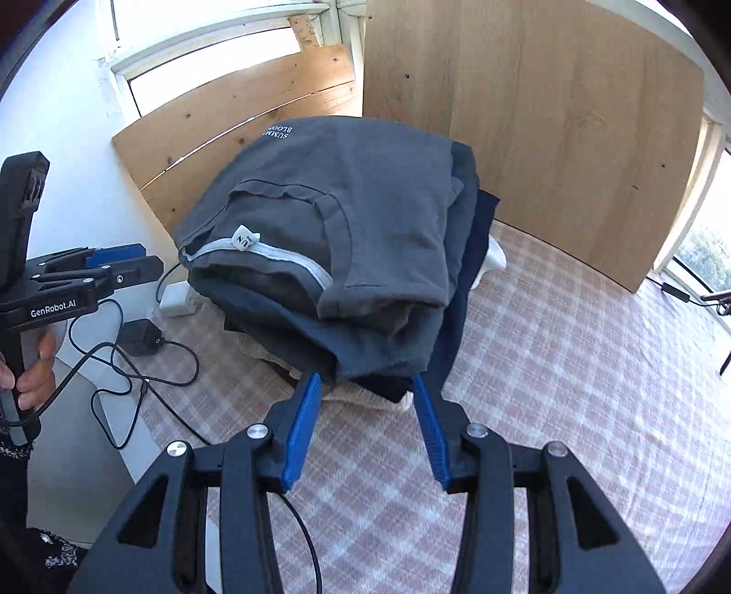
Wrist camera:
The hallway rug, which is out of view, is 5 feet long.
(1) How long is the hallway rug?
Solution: The hallway rug is 5 feet long.
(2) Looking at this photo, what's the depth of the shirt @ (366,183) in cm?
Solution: 19
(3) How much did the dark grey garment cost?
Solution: I can't tell its price from the photo.
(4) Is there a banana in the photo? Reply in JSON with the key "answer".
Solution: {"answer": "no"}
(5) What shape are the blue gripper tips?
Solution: Narrow and tapered
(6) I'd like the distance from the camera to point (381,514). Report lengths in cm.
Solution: 20
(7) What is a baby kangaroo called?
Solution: A joey
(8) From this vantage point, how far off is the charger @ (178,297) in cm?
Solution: 33
